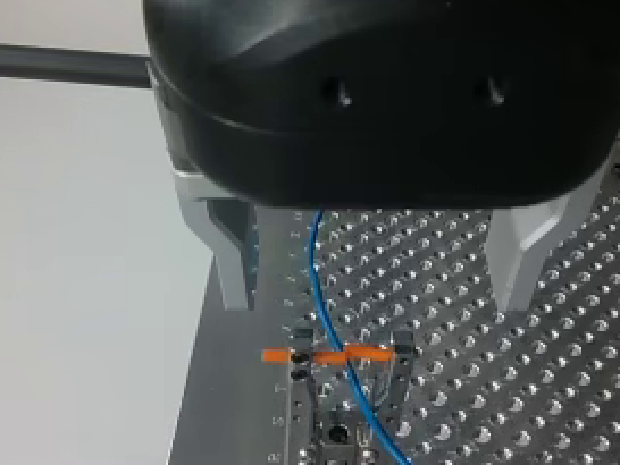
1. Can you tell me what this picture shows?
A gripper with a black body and two grey fingers is above a metal plate full of holes, where a blue cable runs past a small metal fixture with an orange strip across it.
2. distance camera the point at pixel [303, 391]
I'd say 179 mm.
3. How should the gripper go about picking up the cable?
It should close its fingers gently around a free stretch of the blue cable, away from the metal fixture, and avoid bending it sharply.
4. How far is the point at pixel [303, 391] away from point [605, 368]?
The distance is about 261 mm.
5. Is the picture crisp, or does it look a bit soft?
It looks a bit soft and low in resolution, though the main shapes are still clear.
